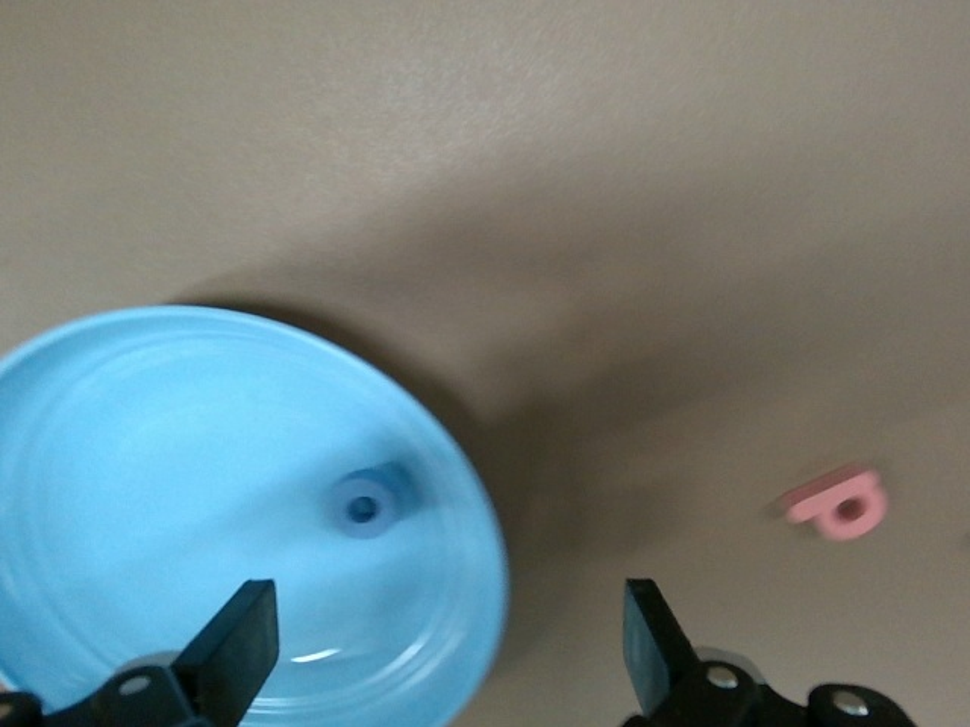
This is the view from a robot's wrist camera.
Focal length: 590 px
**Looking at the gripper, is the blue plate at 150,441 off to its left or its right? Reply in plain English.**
The blue plate at 150,441 lies to the gripper's left.

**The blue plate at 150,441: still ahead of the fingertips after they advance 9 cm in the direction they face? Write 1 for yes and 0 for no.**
0

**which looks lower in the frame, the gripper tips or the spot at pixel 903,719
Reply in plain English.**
The spot at pixel 903,719 is lower in the frame.

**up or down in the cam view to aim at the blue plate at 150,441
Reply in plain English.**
To be aimed dead at the blue plate at 150,441, I should move in my camera view up.

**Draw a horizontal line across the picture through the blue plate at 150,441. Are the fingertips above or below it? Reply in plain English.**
In the picture, the fingertips are below the blue plate at 150,441.

